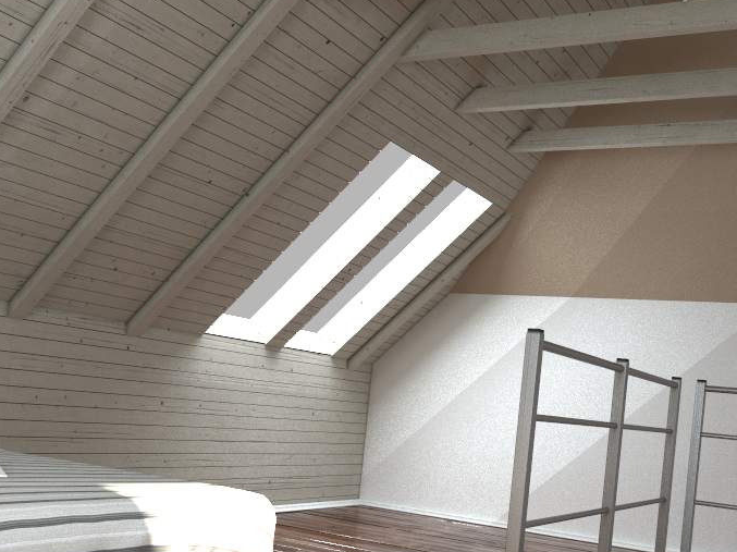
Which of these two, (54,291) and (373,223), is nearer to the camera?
(54,291)

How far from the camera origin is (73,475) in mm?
1521

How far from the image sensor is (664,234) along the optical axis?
4816mm

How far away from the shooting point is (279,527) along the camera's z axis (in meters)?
4.34

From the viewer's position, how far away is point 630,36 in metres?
3.20

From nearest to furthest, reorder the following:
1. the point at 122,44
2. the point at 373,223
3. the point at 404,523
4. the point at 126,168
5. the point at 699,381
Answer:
the point at 122,44 < the point at 126,168 < the point at 699,381 < the point at 373,223 < the point at 404,523

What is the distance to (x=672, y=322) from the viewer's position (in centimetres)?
494

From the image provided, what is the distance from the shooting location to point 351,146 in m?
3.91

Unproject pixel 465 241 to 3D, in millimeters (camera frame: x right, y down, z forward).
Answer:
(516, -180, 5166)

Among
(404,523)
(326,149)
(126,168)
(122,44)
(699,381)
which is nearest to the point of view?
(122,44)

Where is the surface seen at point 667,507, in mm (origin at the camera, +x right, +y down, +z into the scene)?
(1091, 842, 3421)

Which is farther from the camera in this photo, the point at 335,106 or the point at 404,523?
the point at 404,523

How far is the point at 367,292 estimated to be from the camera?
17.3ft

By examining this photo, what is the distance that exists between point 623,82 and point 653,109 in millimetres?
848

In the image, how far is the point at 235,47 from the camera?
10.1ft

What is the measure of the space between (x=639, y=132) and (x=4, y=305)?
2761 millimetres

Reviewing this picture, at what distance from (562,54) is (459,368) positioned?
1.92 metres

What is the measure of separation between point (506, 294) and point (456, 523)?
4.29 feet

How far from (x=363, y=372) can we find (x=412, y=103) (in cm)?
214

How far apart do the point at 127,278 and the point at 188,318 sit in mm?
522

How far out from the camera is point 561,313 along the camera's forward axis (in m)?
5.24

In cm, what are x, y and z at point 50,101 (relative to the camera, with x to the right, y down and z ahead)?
(-93, -51, 288)

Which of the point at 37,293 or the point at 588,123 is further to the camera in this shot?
the point at 588,123
